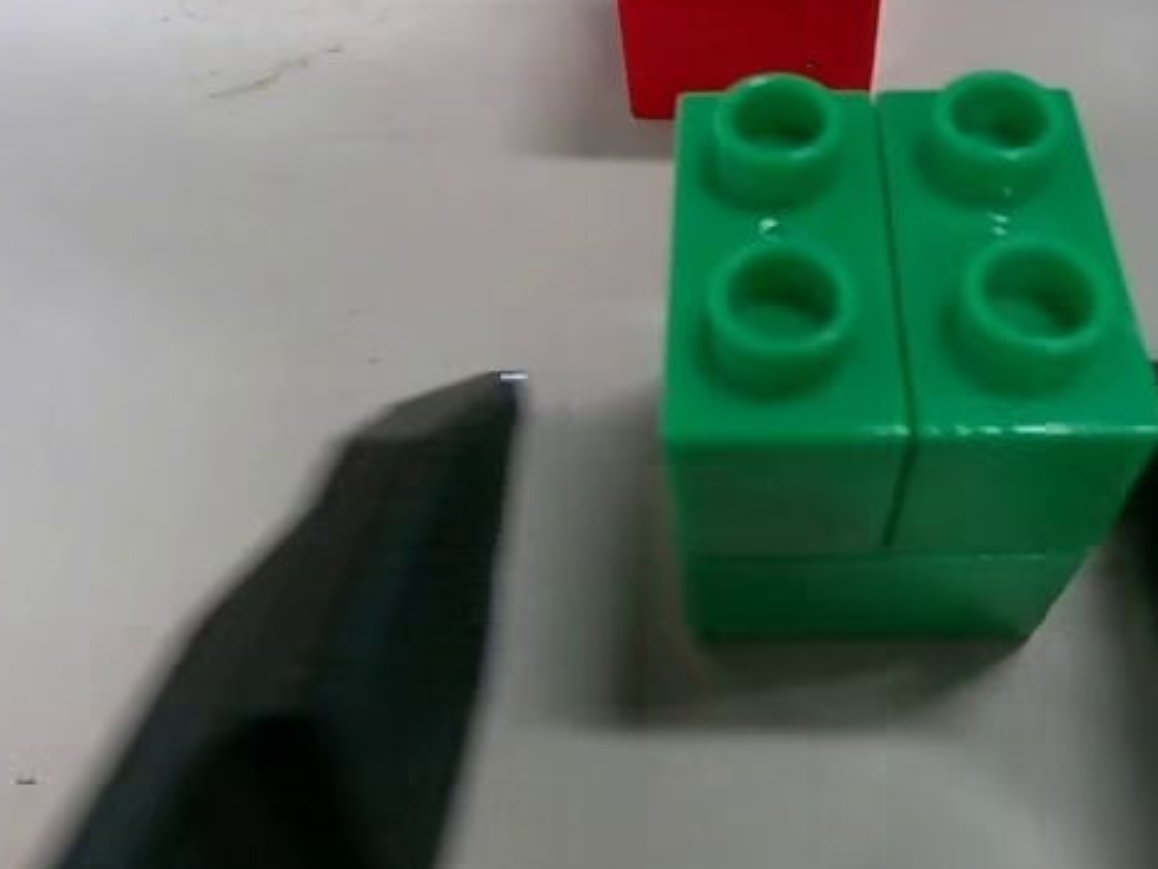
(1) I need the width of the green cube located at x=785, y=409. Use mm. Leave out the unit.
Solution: 16
